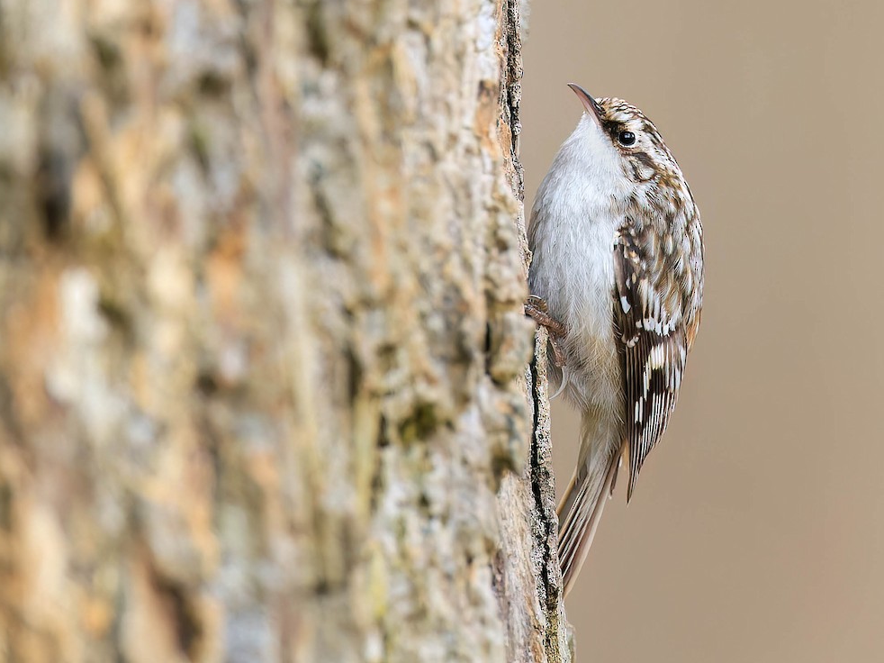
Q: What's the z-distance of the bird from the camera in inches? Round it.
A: 13
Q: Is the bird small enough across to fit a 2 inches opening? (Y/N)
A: Y
